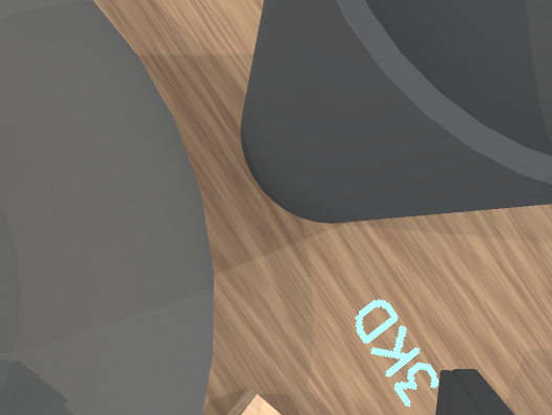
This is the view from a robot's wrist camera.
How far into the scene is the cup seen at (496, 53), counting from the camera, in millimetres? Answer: It's 120 mm away.
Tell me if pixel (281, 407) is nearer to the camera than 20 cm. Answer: yes
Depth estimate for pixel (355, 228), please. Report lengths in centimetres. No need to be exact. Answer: The depth is 15 cm.
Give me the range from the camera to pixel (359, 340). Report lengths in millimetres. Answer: I'd say 145 mm.
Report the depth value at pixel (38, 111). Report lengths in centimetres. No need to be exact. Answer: The camera is 12 cm from pixel (38, 111).
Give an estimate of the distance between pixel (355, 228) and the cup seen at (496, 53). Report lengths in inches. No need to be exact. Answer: It's about 2 in.
